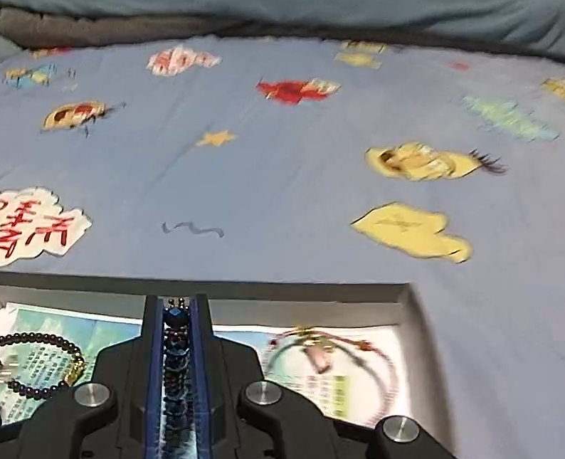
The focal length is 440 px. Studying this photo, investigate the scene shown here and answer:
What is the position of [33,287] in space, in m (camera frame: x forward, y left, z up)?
(0.264, 0.168, -0.043)

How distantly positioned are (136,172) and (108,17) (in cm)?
76.1

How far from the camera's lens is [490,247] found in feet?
1.107

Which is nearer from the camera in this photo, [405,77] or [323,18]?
[405,77]

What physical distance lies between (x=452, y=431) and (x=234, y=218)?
0.843 ft

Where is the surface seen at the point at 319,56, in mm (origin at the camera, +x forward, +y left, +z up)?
(840, -88, 343)

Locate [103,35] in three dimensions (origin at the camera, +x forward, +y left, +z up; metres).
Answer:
(0.956, 0.430, 0.490)

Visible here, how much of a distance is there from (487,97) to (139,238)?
23.39 inches

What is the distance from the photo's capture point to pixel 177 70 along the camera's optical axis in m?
0.766

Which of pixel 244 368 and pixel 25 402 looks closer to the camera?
pixel 244 368

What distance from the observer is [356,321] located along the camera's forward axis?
0.259 meters

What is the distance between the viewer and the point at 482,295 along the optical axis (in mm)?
291

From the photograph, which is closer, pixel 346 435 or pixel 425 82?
pixel 346 435

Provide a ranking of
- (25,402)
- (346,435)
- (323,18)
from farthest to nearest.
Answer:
(323,18)
(25,402)
(346,435)

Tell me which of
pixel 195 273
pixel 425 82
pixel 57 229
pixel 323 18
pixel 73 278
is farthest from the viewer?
pixel 323 18

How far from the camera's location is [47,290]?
10.41 inches

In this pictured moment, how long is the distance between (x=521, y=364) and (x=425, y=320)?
8.7 cm

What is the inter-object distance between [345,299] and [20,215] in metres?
0.309

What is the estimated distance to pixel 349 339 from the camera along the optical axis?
25.6cm

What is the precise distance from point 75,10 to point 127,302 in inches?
40.60

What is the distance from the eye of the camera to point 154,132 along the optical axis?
1.742 feet

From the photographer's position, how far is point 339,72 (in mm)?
755

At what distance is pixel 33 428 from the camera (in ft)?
0.206
